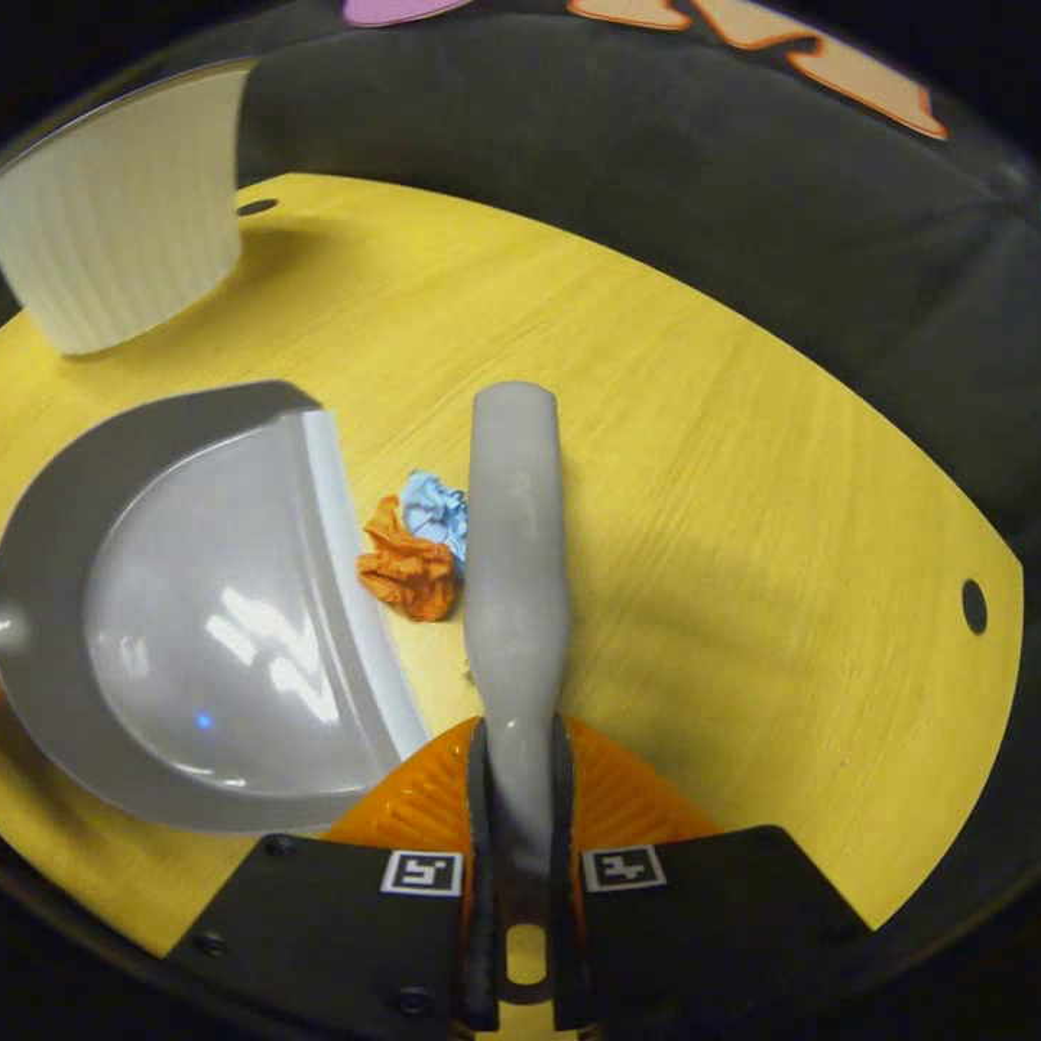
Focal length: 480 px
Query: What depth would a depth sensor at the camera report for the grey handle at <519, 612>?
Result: Around 12.5 centimeters.
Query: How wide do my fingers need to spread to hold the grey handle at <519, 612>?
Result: My estimate is 2.8 centimeters.
